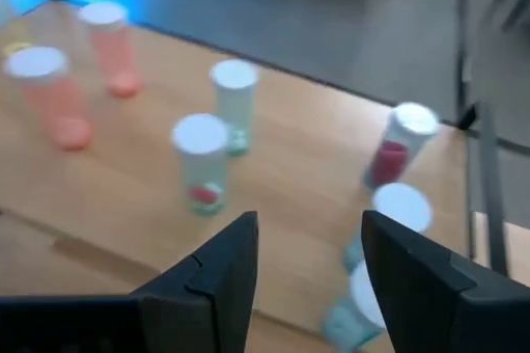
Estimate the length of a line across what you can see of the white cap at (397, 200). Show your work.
Actual size: about 2.7 cm
Opposite edges: (377, 190), (431, 218)
Size in the image = sqrt((431 - 377)^2 + (218 - 190)^2) = 61 px
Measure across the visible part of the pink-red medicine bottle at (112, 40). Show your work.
Actual size: about 6.6 cm
Opposite edges: (98, 2), (134, 94)
Size in the image = sqrt((134 - 98)^2 + (94 - 2)^2) = 99 px
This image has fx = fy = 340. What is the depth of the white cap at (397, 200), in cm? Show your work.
Distance = focal length * actual size / size in the image = 340 * 2.7 / 61 = 15.0 cm
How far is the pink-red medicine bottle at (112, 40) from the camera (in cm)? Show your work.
Distance = focal length * actual size / size in the image = 340 * 6.6 / 99 = 22.7 cm
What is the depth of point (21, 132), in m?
0.224
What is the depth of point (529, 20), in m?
2.842
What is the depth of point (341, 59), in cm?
210.4
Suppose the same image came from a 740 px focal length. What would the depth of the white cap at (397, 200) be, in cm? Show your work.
Distance = focal length * actual size / size in the image = 740 * 2.7 / 61 = 32.8 cm
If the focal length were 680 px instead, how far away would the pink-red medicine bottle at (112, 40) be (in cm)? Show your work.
Distance = focal length * actual size / size in the image = 680 * 6.6 / 99 = 45.3 cm
